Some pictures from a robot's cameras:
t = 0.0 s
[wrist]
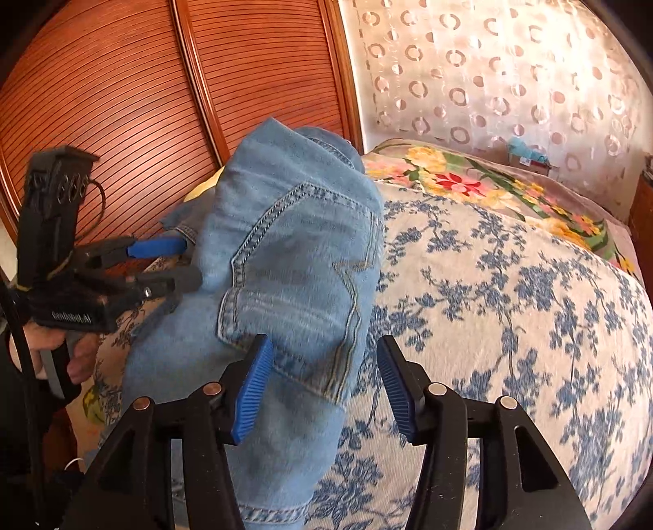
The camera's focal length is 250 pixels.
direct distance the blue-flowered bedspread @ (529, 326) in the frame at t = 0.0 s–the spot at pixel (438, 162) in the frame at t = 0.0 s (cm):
105
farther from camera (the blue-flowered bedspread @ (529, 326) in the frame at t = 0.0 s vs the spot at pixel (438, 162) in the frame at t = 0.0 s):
spot at pixel (438, 162) in the frame at t = 0.0 s
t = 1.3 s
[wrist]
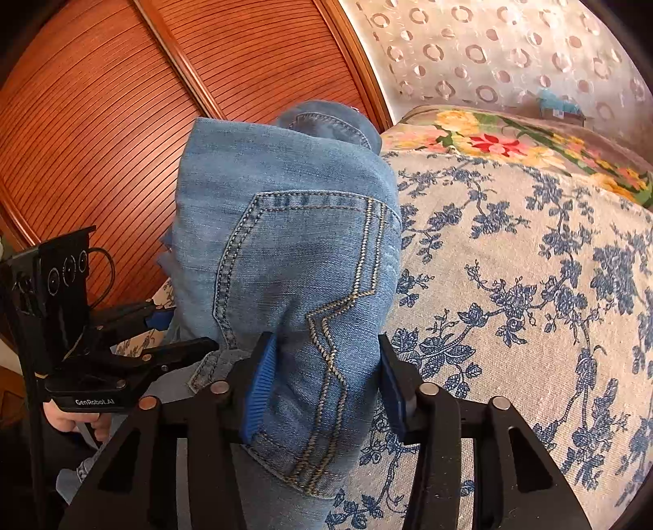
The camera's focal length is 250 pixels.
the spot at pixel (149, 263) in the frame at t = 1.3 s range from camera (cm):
62
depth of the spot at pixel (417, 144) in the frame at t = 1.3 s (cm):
72
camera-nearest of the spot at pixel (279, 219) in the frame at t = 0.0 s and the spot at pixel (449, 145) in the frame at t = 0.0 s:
spot at pixel (279, 219) in the frame at t = 0.0 s
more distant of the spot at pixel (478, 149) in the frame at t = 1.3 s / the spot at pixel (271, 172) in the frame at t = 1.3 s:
spot at pixel (478, 149) in the frame at t = 1.3 s
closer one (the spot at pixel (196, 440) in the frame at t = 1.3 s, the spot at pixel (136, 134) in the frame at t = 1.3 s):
spot at pixel (196, 440) in the frame at t = 1.3 s
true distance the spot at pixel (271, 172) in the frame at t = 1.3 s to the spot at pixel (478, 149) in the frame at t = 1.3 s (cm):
84
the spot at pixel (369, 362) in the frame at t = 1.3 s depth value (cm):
10
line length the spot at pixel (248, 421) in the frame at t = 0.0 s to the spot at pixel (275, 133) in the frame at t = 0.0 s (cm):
19
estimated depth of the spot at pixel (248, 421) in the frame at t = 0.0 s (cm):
7
